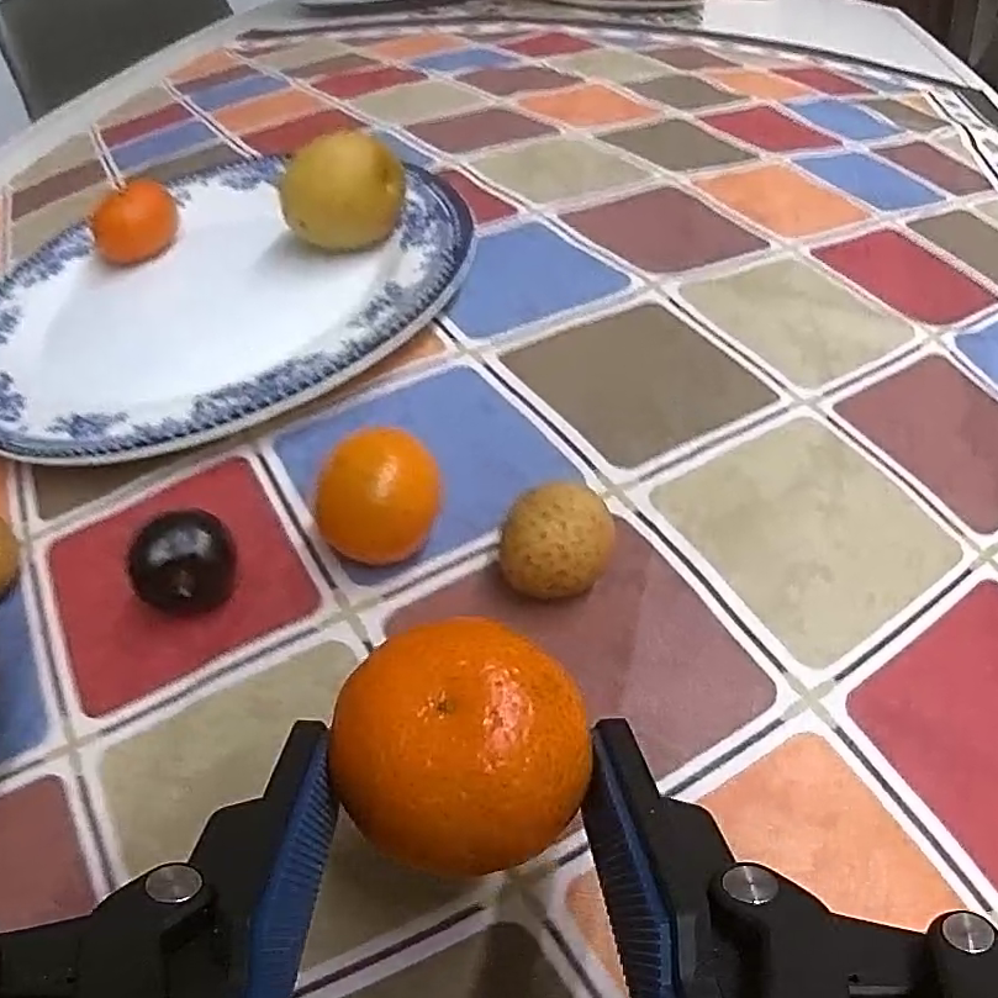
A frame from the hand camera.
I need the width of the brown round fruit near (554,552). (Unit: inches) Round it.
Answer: 1 inch.
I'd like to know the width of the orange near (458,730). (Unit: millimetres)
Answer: 38 millimetres.
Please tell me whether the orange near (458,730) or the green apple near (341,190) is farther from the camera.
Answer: The green apple.
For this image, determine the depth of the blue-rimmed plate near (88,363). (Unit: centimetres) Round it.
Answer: 25 centimetres.
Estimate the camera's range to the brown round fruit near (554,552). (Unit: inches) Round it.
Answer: 6 inches.
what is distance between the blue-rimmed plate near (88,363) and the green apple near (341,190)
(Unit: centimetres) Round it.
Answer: 11 centimetres.
